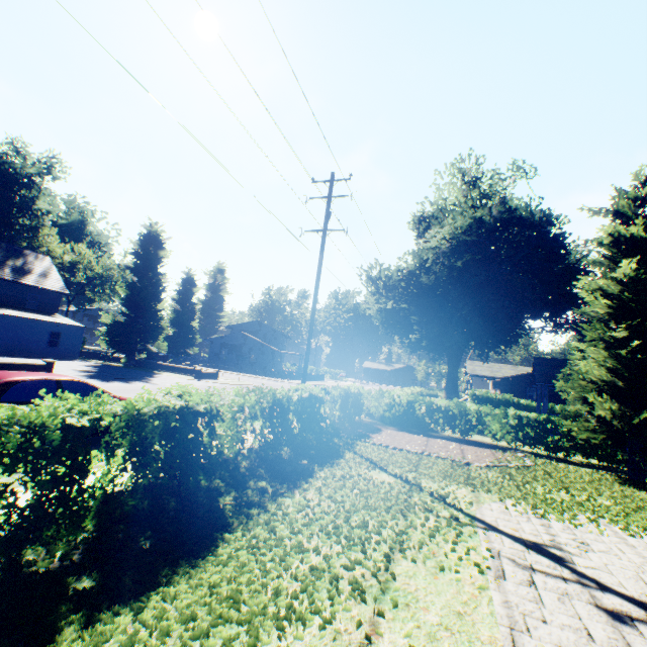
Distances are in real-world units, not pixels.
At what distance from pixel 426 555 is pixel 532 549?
2.26 m

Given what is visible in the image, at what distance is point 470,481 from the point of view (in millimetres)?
9023

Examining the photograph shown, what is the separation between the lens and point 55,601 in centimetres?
318

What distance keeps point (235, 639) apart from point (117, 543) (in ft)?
7.38

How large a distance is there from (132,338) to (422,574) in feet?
116

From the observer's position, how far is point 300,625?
336cm

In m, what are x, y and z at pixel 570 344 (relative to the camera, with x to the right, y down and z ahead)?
(42.41, 3.56, 55.50)

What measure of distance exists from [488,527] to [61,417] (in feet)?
24.3

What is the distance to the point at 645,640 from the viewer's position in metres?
3.81

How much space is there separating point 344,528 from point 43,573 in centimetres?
403

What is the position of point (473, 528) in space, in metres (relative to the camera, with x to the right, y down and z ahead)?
(2.89, 3.94, 6.23)

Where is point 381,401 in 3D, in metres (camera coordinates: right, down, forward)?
(3.36, 4.53, 18.69)

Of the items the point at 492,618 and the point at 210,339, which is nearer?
the point at 492,618

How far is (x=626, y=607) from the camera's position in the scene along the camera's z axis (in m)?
4.40

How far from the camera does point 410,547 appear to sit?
5105mm

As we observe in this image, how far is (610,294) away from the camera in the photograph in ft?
43.1

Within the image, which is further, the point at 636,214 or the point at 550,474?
the point at 636,214

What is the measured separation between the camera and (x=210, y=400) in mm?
6613

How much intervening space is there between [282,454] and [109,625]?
6098 mm

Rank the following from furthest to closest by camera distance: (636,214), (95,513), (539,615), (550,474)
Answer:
(636,214) > (550,474) > (95,513) > (539,615)

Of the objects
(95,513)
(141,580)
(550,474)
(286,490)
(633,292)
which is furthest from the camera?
(633,292)

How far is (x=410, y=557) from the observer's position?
15.8ft

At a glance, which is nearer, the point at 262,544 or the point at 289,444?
the point at 262,544
